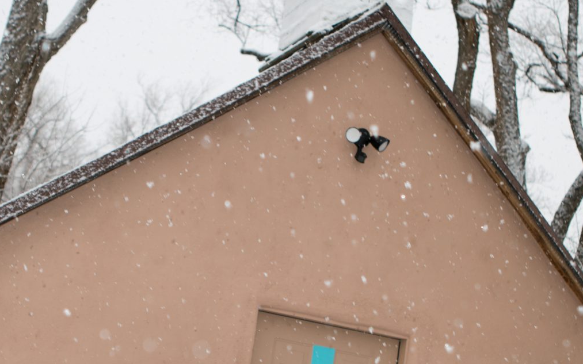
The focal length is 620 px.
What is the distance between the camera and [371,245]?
612cm

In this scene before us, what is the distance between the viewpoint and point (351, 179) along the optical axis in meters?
6.19

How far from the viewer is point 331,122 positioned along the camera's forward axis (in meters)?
6.20

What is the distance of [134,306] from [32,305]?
2.66 ft

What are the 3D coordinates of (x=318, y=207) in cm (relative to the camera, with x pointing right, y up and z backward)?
(26, -25, -603)

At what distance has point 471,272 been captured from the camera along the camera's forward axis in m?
6.43

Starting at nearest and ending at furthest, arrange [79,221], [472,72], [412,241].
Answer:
[79,221]
[412,241]
[472,72]

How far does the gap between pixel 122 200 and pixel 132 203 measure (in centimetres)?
8

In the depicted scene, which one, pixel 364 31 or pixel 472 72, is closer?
pixel 364 31

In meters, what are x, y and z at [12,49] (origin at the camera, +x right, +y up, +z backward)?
(-4.20, 2.00, -9.30)

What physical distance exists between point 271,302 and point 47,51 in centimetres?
613

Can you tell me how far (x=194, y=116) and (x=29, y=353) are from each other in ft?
7.80

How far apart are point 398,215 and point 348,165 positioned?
734 mm

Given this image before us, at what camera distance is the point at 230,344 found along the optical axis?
5.52m

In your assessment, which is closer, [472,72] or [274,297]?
[274,297]

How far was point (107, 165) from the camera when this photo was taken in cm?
515

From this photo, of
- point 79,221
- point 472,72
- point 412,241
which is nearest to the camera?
point 79,221

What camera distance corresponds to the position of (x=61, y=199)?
17.4 feet

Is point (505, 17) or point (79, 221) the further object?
point (505, 17)

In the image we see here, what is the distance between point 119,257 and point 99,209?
0.45m

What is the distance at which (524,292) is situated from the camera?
21.6ft

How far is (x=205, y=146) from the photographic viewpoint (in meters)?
5.73

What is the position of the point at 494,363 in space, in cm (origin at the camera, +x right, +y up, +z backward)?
(207, -186, -631)
